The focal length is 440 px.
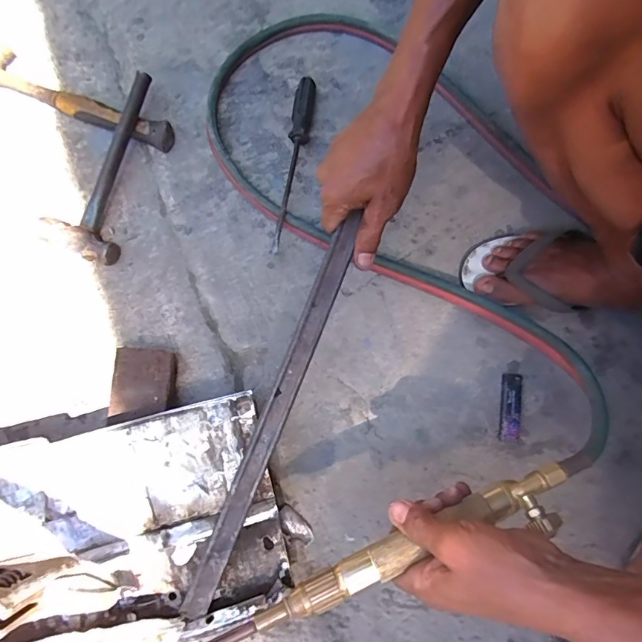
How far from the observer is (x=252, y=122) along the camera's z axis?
0.63 metres

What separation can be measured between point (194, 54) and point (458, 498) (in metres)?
0.70

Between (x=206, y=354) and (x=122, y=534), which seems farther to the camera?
(x=206, y=354)

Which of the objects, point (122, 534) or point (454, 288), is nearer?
point (122, 534)

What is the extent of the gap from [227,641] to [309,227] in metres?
0.44

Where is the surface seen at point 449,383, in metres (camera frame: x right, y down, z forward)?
(0.158, 0.076, 0.535)

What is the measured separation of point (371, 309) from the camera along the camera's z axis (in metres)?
0.56

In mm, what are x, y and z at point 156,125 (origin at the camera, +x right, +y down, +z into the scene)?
(-225, -267, 595)

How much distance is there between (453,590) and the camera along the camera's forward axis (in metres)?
0.30

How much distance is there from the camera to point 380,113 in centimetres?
36.0

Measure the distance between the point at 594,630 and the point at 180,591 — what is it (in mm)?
366

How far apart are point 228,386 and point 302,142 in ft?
1.16

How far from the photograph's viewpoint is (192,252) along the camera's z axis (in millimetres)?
571

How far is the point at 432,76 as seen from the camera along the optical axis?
0.34 m

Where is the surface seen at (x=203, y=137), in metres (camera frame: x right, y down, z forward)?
(-0.169, -0.264, 0.628)

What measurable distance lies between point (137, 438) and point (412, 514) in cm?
28.2

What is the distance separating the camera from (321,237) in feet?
1.84

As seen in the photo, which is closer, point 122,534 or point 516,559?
point 516,559

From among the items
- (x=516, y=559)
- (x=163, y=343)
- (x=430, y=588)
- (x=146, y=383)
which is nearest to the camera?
(x=516, y=559)

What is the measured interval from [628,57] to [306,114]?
1.458ft

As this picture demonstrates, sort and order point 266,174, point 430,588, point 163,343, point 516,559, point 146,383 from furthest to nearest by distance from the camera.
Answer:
point 266,174 → point 163,343 → point 146,383 → point 430,588 → point 516,559

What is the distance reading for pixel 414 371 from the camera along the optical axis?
0.54 meters

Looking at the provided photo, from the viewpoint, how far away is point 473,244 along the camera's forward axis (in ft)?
1.91
